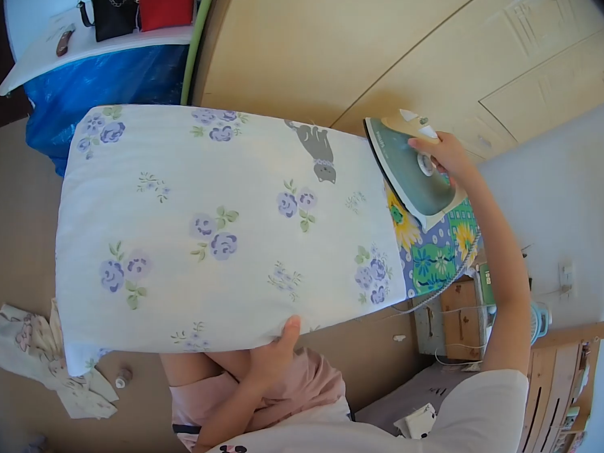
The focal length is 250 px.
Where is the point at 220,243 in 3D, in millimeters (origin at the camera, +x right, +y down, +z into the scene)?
(-93, 19, 271)

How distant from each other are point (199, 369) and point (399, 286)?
0.37 m

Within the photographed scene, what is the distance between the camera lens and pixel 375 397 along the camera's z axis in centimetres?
80.8

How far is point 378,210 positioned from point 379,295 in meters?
0.14

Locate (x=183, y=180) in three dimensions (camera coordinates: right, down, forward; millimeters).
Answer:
(-137, -55, 264)

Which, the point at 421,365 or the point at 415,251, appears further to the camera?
the point at 421,365

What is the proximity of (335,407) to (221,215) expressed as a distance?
1.404ft

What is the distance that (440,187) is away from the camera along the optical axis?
0.39 meters

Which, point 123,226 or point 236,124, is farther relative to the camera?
point 236,124

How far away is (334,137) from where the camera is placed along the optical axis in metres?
0.40

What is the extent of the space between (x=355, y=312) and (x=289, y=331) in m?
0.11

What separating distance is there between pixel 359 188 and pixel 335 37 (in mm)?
285

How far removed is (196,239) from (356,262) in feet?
0.74

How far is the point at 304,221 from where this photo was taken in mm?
332

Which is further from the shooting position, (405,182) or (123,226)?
(405,182)

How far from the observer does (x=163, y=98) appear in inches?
19.52

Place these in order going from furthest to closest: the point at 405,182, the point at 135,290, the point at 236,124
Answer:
the point at 405,182 > the point at 236,124 > the point at 135,290

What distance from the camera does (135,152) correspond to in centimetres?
23.8

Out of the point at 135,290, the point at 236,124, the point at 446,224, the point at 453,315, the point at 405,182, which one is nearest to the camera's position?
the point at 135,290

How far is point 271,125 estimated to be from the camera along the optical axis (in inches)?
13.50

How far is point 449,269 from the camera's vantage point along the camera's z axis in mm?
463

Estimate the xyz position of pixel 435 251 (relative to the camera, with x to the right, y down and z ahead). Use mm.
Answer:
(273, 48, 454)

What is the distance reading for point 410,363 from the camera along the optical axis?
3.179 feet
